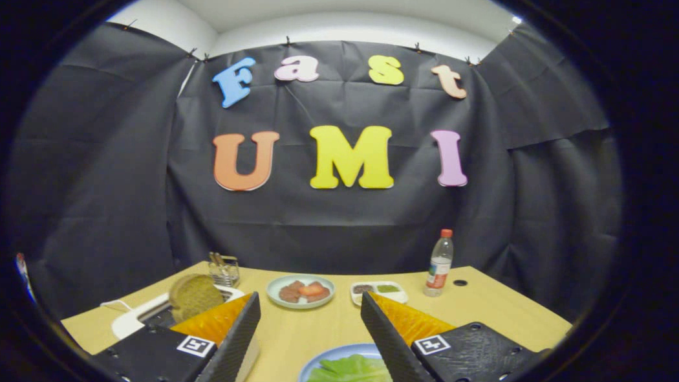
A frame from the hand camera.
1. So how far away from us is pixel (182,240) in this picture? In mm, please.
757 mm.
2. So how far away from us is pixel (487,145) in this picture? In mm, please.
843 mm.
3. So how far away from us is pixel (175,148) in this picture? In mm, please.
739 mm.
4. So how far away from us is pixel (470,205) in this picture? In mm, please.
861 mm.
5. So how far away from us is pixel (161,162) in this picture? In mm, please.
683 mm.
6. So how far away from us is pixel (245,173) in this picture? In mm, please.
839 mm.
